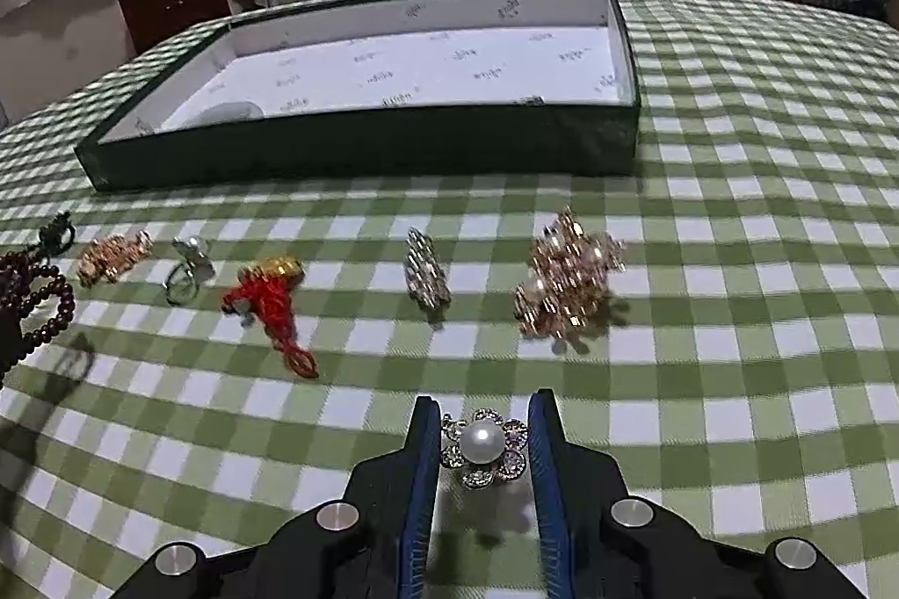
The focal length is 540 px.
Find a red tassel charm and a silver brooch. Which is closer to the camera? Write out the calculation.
Red tassel charm: pixel (265, 287), depth ≈ 18.5 cm
Silver brooch: pixel (485, 445), depth ≈ 11.6 cm
Depths: 11.6 < 18.5
Closer to the camera: silver brooch
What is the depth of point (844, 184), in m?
0.215
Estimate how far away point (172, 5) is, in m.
1.716
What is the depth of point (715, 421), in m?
0.142
